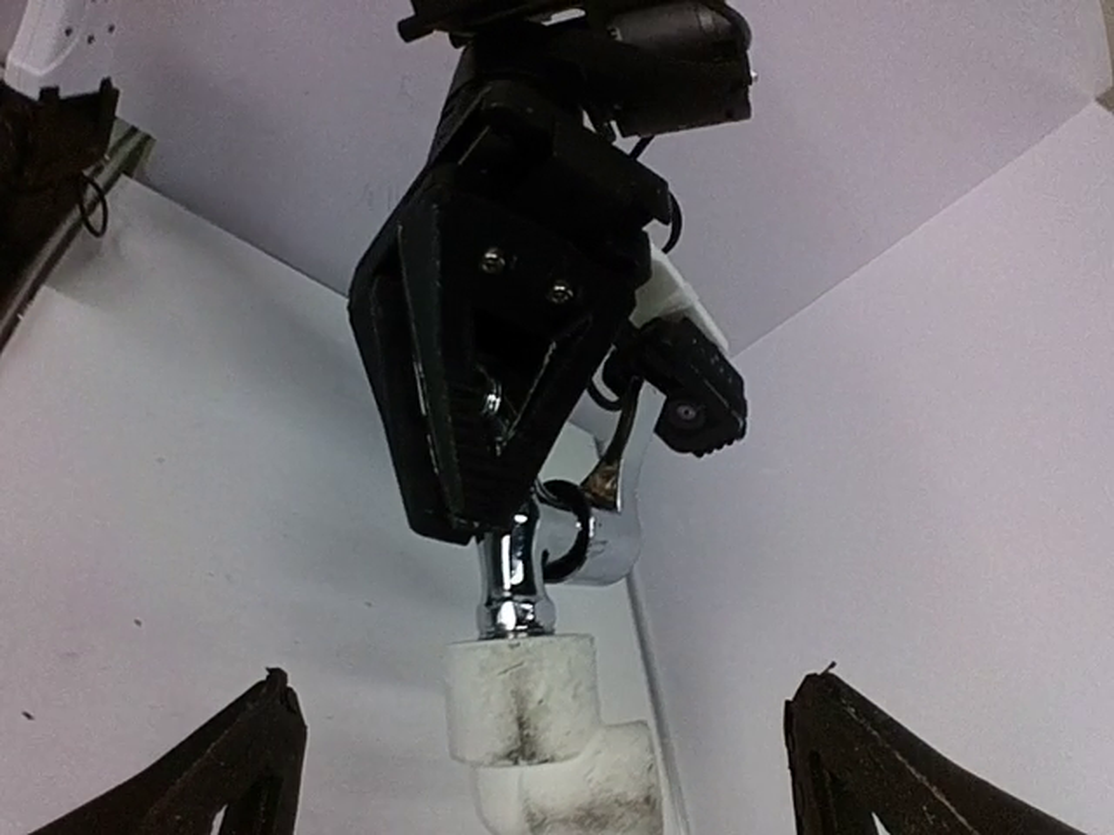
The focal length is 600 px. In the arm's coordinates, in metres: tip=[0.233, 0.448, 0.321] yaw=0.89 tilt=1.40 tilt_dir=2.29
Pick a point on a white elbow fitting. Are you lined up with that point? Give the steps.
White elbow fitting: pixel (531, 722)
Where the gripper would land if it went straight down: (147, 810)
Gap right in the picture ≈ 0.016 m
Gap up in the picture ≈ 0.009 m
Picture right, in the arm's axes = (cos(yaw), sin(yaw)) = (cos(0.89), sin(0.89)) = (0.629, 0.777)
Picture up, in the arm's axes = (-sin(yaw), cos(yaw)) = (-0.777, 0.629)
Move = gap right * picture right + gap up * picture up = 0.016 * (0.629, 0.777) + 0.009 * (-0.777, 0.629) = (0.003, 0.018) m
Goal = tip + move = (0.233, 0.448) + (0.003, 0.018) = (0.236, 0.466) m
Distance to move = sqrt(0.003^2 + 0.018^2) = 0.018 m
Lined up (within 0.02 m)? 0.018 < 0.02, so yes
